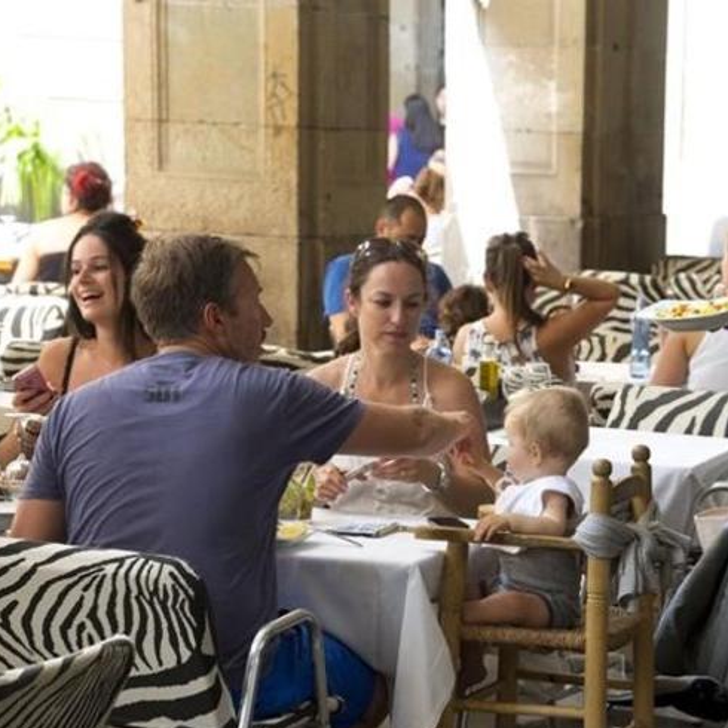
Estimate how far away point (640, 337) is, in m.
8.453
